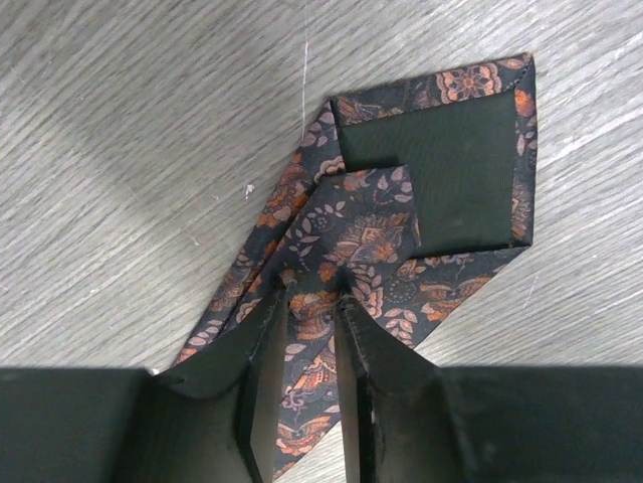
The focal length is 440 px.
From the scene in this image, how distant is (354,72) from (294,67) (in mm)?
16

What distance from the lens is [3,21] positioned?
11.2 cm

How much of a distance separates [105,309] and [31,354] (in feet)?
0.131

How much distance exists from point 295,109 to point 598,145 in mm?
90

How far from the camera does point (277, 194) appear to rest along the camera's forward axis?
0.437 feet

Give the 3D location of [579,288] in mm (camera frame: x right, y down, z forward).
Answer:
(91, 17, 153)

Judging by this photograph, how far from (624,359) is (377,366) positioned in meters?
0.143

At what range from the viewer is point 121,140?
12.6 centimetres

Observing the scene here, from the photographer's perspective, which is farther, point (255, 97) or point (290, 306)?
point (290, 306)

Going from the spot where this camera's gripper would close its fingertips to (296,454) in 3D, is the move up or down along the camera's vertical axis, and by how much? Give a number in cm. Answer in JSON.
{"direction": "down", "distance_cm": 7.0}

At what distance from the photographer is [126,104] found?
122mm

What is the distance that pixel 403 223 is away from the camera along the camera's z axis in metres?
0.134

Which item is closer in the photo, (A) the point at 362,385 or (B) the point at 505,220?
(A) the point at 362,385

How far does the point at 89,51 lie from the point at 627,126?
153 mm

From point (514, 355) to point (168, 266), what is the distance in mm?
133

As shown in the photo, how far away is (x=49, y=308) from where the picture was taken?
0.154 m

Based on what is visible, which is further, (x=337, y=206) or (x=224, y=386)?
(x=337, y=206)

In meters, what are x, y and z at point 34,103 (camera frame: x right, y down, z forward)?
(-0.081, -0.039, 0.121)

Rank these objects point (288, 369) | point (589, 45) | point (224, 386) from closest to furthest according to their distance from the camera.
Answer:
point (224, 386)
point (589, 45)
point (288, 369)

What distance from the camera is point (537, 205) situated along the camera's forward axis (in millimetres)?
138

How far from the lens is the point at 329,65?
11.8 cm

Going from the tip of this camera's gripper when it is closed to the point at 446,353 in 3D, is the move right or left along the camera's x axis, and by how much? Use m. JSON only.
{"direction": "right", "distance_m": 0.053}

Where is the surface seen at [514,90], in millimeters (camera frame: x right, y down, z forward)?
(53, -41, 120)

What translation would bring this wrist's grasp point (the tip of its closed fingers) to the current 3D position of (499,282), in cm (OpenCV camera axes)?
(6.7, -0.6, 0.2)

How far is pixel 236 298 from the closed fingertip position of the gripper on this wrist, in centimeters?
2.4

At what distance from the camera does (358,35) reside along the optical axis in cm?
11.5

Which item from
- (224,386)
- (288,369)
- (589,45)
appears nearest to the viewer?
(224,386)
